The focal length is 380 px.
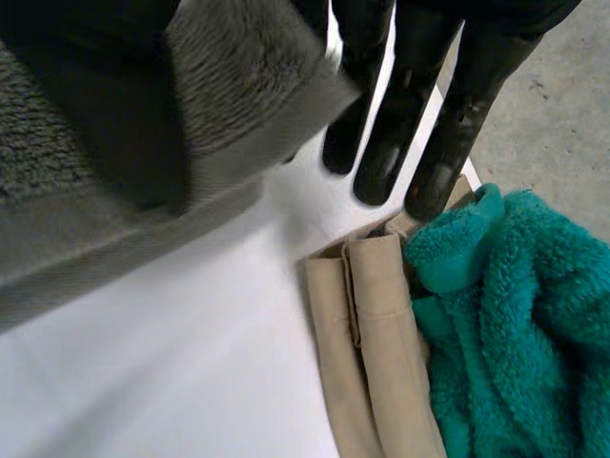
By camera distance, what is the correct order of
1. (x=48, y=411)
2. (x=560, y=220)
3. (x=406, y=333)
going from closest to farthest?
(x=48, y=411) → (x=560, y=220) → (x=406, y=333)

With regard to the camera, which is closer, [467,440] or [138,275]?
[138,275]

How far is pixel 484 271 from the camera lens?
156 millimetres

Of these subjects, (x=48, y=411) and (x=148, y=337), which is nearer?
(x=48, y=411)

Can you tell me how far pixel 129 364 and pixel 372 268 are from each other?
0.347 ft

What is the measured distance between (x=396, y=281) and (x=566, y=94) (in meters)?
0.43

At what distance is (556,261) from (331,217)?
0.13 m

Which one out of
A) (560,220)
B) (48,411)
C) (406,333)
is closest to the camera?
(48,411)

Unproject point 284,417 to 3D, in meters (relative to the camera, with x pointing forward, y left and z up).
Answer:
(0.173, 0.008, -0.089)

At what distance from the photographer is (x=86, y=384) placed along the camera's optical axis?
0.12m

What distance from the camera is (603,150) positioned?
1.483ft

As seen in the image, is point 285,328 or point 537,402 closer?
point 537,402

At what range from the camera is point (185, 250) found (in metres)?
0.16

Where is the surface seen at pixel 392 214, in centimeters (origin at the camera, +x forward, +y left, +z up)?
(30.3, -7.3, 0.9)

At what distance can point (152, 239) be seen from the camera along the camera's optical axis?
0.496 ft

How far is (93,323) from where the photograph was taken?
129 mm

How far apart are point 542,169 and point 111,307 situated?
0.54 metres

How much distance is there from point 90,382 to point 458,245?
14.7 cm

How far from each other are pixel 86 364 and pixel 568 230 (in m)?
0.17

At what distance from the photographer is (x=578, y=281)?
12.7cm

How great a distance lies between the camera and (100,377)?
4.94 inches

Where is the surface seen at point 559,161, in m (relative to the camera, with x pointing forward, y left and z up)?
(0.481, -0.333, 0.083)

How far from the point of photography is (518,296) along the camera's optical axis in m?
0.14
